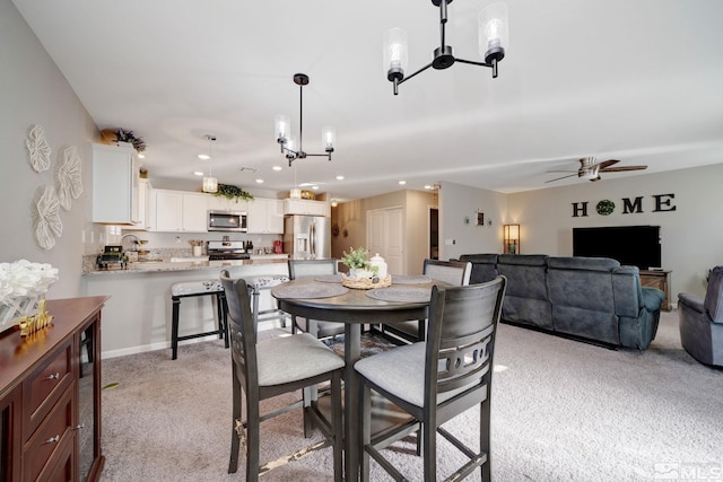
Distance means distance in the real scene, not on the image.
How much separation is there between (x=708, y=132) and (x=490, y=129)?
8.15 ft

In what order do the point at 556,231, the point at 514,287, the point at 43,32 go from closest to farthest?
the point at 43,32, the point at 514,287, the point at 556,231

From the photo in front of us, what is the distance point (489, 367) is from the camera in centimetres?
128

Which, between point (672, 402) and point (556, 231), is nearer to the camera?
point (672, 402)

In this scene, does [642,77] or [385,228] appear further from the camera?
[385,228]

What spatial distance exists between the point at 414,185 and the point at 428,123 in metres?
3.15

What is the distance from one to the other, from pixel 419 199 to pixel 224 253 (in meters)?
4.33

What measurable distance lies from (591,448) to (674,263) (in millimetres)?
5287

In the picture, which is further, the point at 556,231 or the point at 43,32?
the point at 556,231

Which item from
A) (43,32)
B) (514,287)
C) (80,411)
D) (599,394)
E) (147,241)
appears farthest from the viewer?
(147,241)

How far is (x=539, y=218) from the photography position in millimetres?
6656

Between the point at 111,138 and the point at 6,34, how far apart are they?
207 centimetres

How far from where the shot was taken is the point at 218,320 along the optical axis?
3.28m

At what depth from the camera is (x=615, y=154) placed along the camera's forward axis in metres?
4.08

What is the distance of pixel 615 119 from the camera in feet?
9.57

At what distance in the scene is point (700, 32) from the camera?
67.1 inches

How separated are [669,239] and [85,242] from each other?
26.7ft

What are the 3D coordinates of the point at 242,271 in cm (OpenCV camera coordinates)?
(-143, 37, 347)

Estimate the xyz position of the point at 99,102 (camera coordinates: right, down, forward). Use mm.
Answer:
(-2270, -1206, 2518)

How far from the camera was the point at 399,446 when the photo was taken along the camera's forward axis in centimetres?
161

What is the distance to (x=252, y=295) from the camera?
112 inches

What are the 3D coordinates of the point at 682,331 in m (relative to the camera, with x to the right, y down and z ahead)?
(3.16, 0.89, 2.85)

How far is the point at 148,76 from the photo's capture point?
2.13 meters
